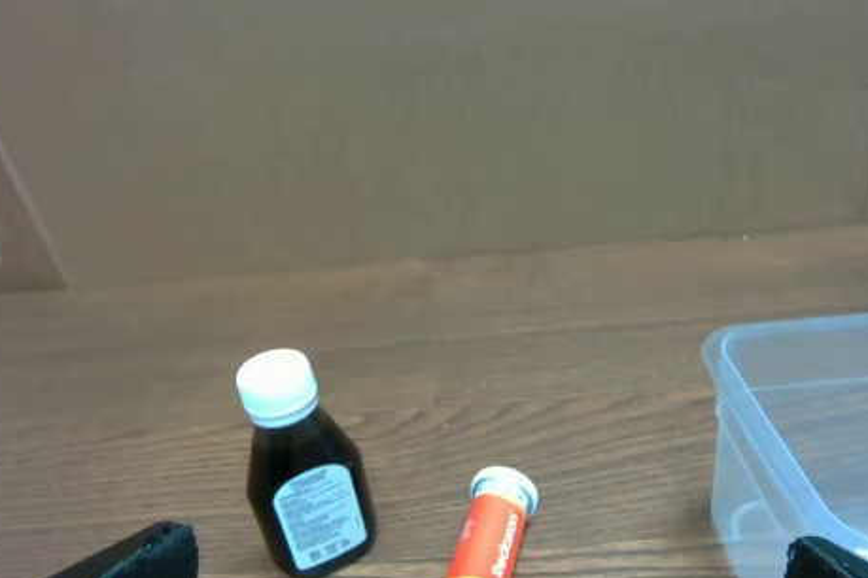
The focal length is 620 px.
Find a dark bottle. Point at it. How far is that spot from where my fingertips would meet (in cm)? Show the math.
Where the fingertips would meet: at (482, 559), depth ≈ 9.5 cm
Dark bottle: at (307, 484), depth ≈ 26.7 cm
Forward = object depth − fingertip depth = 26.7 − 9.5 = 17.2 cm
Right of the fingertips ≈ -7.8 cm
Down from the fingertips ≈ 2.8 cm
Straight-line distance = √(forward² + right² + down²) = √(17.2² + (-7.8)² + 2.8²) = 19.1 cm
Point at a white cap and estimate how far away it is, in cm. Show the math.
Position in the image: (278, 386)
Edge pixels: (266, 351), (288, 423)
Apparent span = √((288 − 266)² + (423 − 351)²) = 75 px
Physical span ≈ 3.3 cm
Distance = focal length × physical span ÷ apparent span = 620 × 3.3 ÷ 75 = 27.3 cm
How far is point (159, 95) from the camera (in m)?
0.528
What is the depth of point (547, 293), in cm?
53.2
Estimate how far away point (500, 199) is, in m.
0.586
